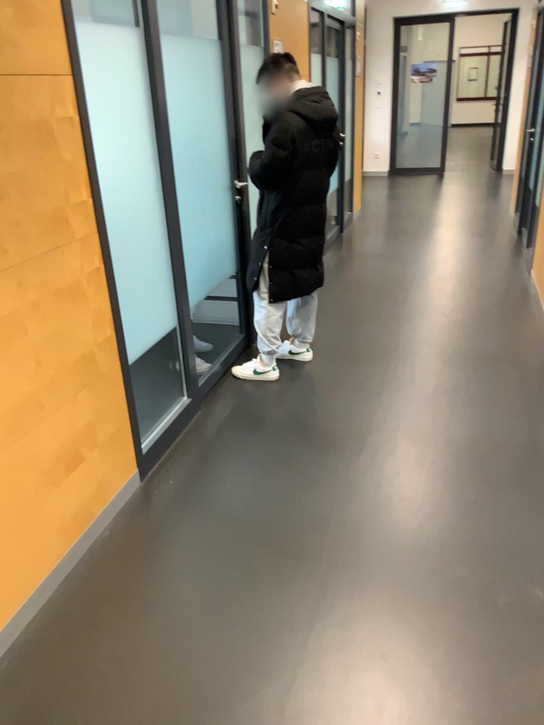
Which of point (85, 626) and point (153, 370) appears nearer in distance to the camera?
point (85, 626)

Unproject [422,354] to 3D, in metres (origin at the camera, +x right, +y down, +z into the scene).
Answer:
(0.91, 0.00, 3.62)

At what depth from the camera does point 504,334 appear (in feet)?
12.5

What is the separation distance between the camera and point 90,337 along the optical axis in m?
2.15

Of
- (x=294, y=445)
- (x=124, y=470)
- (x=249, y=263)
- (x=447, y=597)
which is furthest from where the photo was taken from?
(x=249, y=263)

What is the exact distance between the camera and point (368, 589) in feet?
6.39

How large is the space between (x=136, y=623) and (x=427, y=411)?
5.70 ft

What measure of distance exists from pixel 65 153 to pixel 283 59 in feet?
5.48

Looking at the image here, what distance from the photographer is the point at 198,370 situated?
133 inches

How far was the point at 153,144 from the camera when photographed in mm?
2578

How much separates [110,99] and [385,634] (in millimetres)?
2038

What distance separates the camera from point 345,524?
225cm

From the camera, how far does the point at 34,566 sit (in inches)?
75.9

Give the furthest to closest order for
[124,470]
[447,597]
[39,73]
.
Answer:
[124,470] → [447,597] → [39,73]

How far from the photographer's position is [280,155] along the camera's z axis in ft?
9.77

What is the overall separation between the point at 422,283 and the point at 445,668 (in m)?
3.55

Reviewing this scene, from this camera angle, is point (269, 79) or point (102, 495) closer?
point (102, 495)

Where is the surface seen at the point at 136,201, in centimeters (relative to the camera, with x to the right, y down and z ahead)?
(-55, -63, 247)

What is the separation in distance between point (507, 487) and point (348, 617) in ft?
3.08

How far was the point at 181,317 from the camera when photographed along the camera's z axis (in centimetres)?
282

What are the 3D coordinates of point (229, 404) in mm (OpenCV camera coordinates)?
(-217, 265, 3158)

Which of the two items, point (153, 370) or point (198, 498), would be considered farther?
point (153, 370)

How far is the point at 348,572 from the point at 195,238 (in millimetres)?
2390
